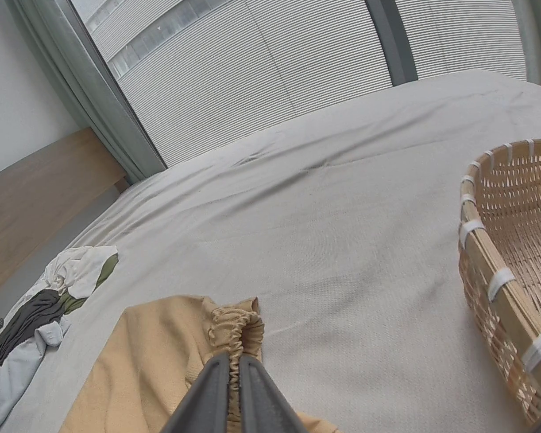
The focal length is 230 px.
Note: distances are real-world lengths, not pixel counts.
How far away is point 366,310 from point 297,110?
3.625 ft

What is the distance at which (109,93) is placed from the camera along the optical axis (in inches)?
39.00

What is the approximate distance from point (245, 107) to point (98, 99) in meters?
0.811

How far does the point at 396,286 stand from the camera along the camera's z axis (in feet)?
0.591

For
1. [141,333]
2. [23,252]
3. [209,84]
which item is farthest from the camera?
[209,84]

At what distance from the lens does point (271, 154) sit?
1.983 ft

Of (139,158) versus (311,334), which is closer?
(311,334)

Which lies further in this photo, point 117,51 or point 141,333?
point 117,51

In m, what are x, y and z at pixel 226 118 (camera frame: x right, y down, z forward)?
(-0.222, -0.518, 1.148)

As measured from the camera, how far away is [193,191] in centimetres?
60.6

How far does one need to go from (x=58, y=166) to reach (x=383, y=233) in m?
1.364

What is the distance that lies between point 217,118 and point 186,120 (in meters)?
0.186

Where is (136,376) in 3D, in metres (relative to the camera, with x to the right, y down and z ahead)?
(-0.114, 0.140, 0.150)

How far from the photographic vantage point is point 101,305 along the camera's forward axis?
322 mm

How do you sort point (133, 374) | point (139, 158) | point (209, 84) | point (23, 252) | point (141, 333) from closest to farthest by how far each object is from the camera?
1. point (133, 374)
2. point (141, 333)
3. point (23, 252)
4. point (209, 84)
5. point (139, 158)

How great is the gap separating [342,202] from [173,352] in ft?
0.886

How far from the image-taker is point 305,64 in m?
0.984

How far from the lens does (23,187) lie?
662mm

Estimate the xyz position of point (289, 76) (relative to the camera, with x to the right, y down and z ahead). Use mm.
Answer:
(107, -669, 1019)

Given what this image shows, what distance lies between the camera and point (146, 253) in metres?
0.421

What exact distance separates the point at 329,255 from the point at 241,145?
77.2 centimetres

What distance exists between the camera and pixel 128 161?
3.940 ft

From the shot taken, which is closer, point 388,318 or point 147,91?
point 388,318
